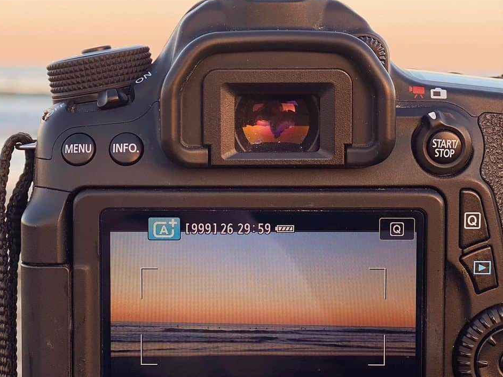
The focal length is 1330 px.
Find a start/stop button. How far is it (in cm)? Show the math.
Pixel: (441, 143)
Endpoints: (434, 110), (449, 174)
Size in pixels = sqrt((449 - 434)^2 + (174 - 110)^2) = 66 px
Actual size: about 1.4 cm
Distance = focal length * actual size / size in pixels = 1330 * 1.4 / 66 = 28.2 cm
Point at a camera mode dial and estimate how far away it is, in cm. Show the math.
Pixel: (97, 71)
Endpoints: (49, 83), (150, 57)
Size in pixels = sqrt((150 - 49)^2 + (83 - 57)^2) = 104 px
Actual size: about 2.2 cm
Distance = focal length * actual size / size in pixels = 1330 * 2.2 / 104 = 28.1 cm
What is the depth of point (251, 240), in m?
0.272
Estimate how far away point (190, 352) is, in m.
0.271
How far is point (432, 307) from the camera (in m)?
0.273
